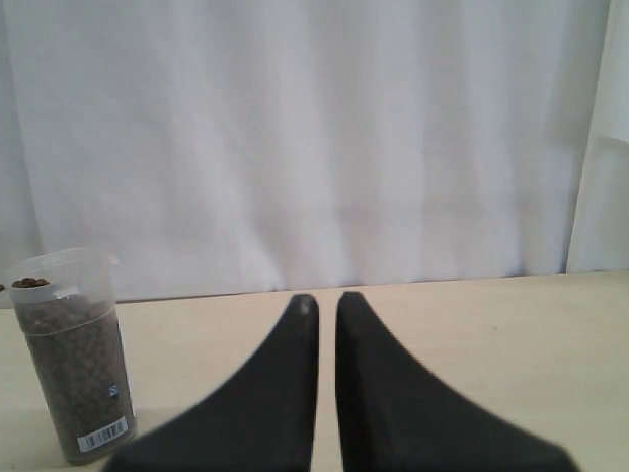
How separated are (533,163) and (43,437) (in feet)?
2.127

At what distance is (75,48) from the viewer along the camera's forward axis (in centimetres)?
60.3

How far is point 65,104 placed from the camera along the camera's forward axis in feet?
2.058

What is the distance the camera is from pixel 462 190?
687 millimetres

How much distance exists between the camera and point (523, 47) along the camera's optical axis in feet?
2.040

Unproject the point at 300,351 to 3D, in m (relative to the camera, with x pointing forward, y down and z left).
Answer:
(0.087, 0.020, 0.002)

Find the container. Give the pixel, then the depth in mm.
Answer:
[73, 367], 407 mm

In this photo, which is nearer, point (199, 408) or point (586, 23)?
point (199, 408)

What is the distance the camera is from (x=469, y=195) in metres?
0.690

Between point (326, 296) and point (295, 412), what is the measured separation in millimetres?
642

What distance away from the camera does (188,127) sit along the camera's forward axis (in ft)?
2.108

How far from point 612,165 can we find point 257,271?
50.6 cm

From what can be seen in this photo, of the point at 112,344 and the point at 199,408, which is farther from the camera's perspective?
the point at 112,344

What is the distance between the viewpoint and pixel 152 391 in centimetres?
52.6

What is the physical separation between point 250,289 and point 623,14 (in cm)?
59.7

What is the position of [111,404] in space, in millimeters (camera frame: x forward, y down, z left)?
(434, 143, 172)

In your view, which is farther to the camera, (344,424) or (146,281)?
(146,281)

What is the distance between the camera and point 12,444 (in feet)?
1.527
